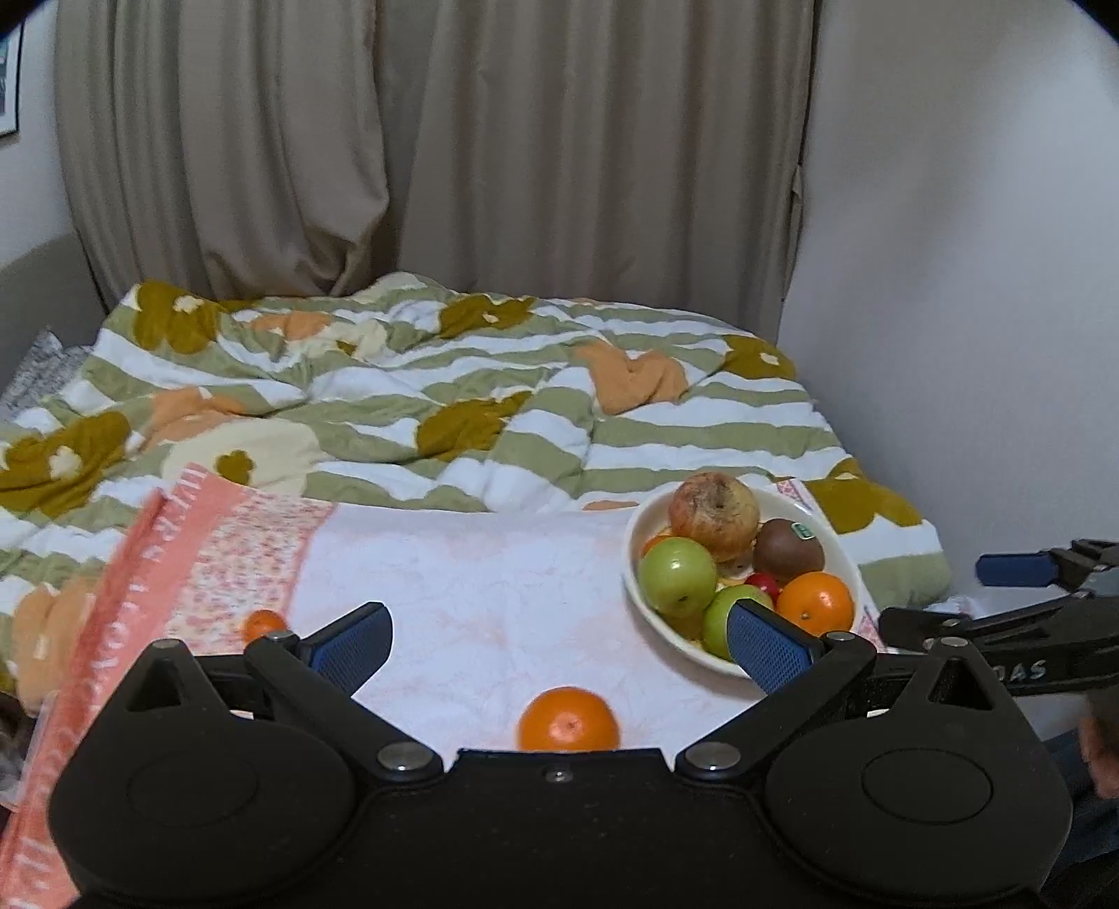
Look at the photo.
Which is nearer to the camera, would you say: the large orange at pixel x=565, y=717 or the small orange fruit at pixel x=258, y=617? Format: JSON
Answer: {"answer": "large orange"}
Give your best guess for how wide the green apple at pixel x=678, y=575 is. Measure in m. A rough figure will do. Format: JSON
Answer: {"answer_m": 0.05}
